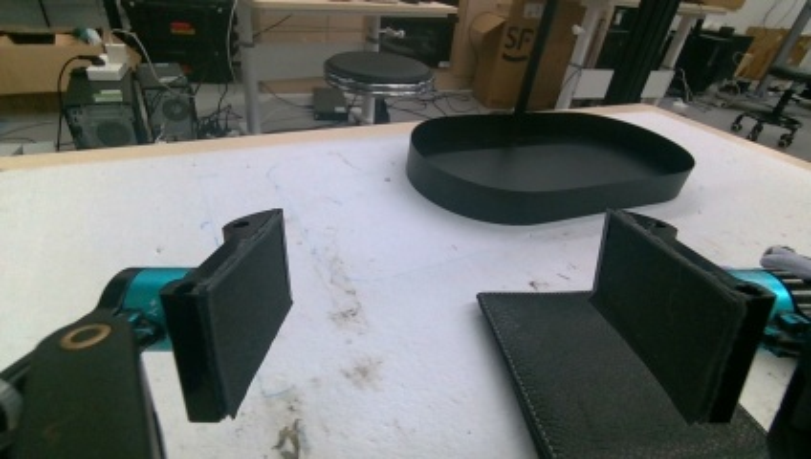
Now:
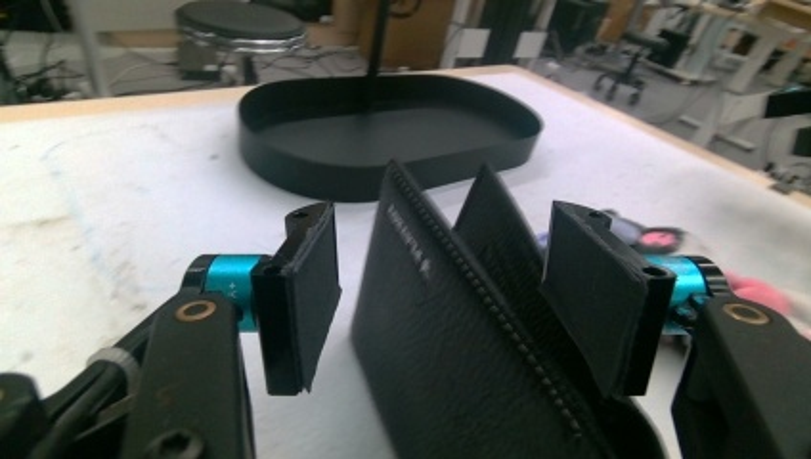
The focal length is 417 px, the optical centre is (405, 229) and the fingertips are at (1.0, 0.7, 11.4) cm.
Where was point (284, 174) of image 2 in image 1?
[449, 196]
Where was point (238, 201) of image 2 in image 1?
[413, 216]
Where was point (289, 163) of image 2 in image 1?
[458, 186]
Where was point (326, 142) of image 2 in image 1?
[479, 171]
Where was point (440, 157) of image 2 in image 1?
[586, 188]
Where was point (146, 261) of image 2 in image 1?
[350, 257]
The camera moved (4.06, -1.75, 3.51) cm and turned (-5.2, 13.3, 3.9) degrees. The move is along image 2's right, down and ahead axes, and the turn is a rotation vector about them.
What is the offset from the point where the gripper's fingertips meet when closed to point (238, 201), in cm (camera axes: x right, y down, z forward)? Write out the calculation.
In image 1: (413, 216)
Lens distortion: small
With the camera's turn undone = (413, 216) rotated by (5.2, -13.3, -3.9) degrees = (312, 180)
Disparity in x = 312 - 238 = 74 px
Pixels from centre = 312 - 405 = -93 px
Depth = (focal length * move right - pixels from centre * move ahead) / disparity = (417 * 4.06 - (-93) * 3.51) / 74 = (1693.02 - (-326.43)) / 74 = 2019.45 / 74 = 27.3 cm
Right of the camera = (x - centre x) * depth / focal length = (238 - 405) * 27.3 / 417 = -10.9 cm
Down from the camera = (y - centre y) * depth / focal length = (201 - 229) * 27.3 / 417 = -1.8 cm
From the fingertips = (right, down, depth) - fingertips = (-10.9, -1.8, 27.3) - (1.0, 0.7, 11.4) = (-11.9, -2.5, 15.9) cm
Between the fingers? no
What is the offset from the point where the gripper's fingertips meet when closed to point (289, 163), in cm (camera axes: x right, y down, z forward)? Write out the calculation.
In image 1: (458, 186)
Lens distortion: small
With the camera's turn undone = (458, 186) rotated by (5.2, -13.3, -3.9) degrees = (356, 147)
Disparity in x = 356 - 289 = 67 px
Pixels from centre = 356 - 405 = -49 px
Depth = (focal length * move right - pixels from centre * move ahead) / disparity = (417 * 4.06 - (-49) * 3.51) / 67 = (1693.02 - (-171.99)) / 67 = 1865.01 / 67 = 27.8 cm
Right of the camera = (x - centre x) * depth / focal length = (289 - 405) * 27.8 / 417 = -7.7 cm
Down from the camera = (y - centre y) * depth / focal length = (163 - 229) * 27.8 / 417 = -4.4 cm
From the fingertips = (right, down, depth) - fingertips = (-7.7, -4.4, 27.8) - (1.0, 0.7, 11.4) = (-8.7, -5.1, 16.4) cm
Between the fingers? no
